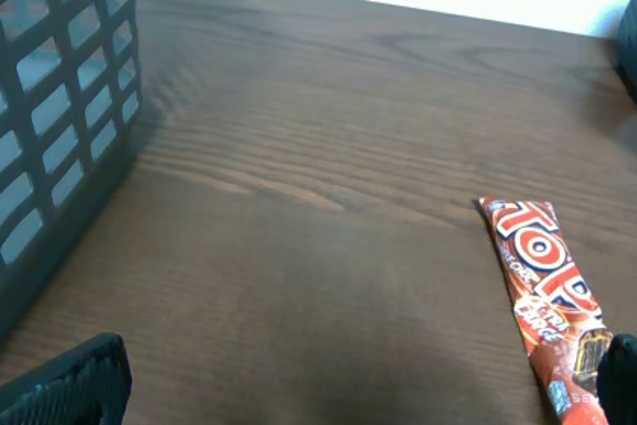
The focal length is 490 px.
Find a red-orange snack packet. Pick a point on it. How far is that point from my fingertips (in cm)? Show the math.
Where the fingertips would meet: pixel (353, 362), depth ≈ 9.5 cm
Red-orange snack packet: pixel (566, 337), depth ≈ 24.5 cm
Ahead = object depth - fingertip depth = 24.5 - 9.5 = 15.0 cm
Right of the fingertips ≈ 10.5 cm
Down from the fingertips ≈ 4.1 cm
Distance = sqrt(ahead^2 + right^2 + down^2) = sqrt(15.0^2 + 10.5^2 + 4.1^2) = 18.8 cm
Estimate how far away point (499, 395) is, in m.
0.24
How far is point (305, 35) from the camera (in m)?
0.50
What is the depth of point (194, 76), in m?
0.42
